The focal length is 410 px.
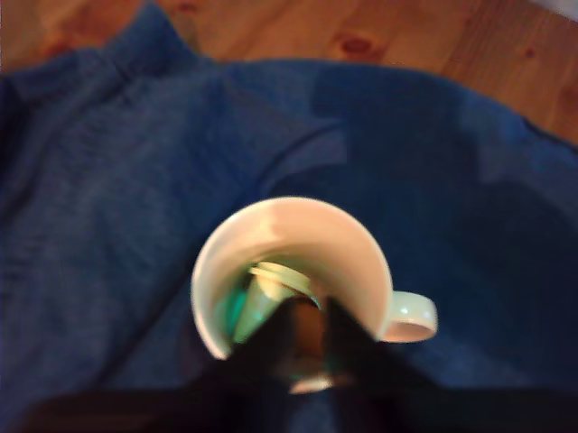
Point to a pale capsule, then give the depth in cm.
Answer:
(271, 284), 18.5 cm

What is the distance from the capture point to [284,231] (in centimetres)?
18.8

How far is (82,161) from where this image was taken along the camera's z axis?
0.733 ft

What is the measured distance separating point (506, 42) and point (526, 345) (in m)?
0.26

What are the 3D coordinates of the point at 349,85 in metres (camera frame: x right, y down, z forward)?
(0.037, -0.087, 0.264)

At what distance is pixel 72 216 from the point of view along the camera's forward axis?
0.662 feet

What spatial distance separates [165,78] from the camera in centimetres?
24.8

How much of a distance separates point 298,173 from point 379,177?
54 millimetres

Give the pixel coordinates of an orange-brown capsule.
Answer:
[307, 338]

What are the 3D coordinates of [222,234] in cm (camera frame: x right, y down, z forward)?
(-2.9, 0.6, 17.2)

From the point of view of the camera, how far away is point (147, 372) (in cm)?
21.3

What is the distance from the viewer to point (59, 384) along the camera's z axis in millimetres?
172

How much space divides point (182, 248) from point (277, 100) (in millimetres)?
109

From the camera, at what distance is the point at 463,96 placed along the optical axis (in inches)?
10.64

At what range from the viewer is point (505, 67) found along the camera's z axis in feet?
1.12

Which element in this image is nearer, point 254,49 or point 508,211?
point 508,211

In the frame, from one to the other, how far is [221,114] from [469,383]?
0.20 m

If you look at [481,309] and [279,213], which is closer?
[279,213]

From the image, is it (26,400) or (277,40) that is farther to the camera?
(277,40)
